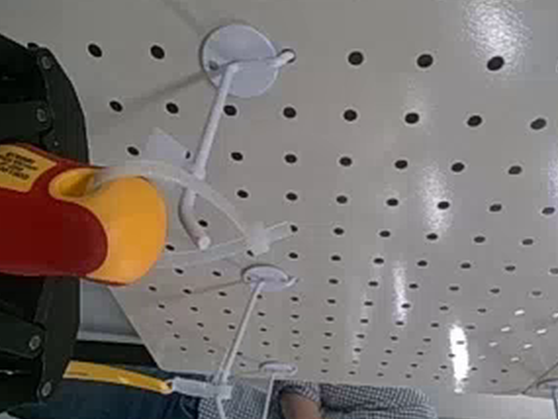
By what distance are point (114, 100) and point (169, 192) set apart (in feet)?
0.214

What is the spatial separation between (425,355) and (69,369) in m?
0.296

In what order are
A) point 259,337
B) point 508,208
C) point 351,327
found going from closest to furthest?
point 508,208 → point 351,327 → point 259,337

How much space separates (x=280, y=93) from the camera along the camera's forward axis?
19.7 centimetres

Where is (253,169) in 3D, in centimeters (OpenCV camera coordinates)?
(-1.4, -2.2, 23.5)

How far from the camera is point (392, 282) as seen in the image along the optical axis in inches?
11.92

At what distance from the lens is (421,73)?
0.595ft

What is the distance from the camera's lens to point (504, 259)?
26.8cm

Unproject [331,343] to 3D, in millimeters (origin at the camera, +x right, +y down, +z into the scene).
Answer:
(49, 124, 386)

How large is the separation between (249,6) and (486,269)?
222 mm

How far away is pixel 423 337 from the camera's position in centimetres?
36.1

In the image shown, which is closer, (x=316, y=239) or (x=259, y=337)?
(x=316, y=239)

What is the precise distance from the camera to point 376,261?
0.934 feet

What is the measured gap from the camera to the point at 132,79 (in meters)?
0.202

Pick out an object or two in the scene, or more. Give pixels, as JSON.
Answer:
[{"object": "handle", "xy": [42, 214]}]

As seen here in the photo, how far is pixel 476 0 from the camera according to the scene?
15.7 centimetres

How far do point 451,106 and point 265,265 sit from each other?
0.545ft

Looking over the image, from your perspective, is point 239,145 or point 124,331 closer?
point 239,145
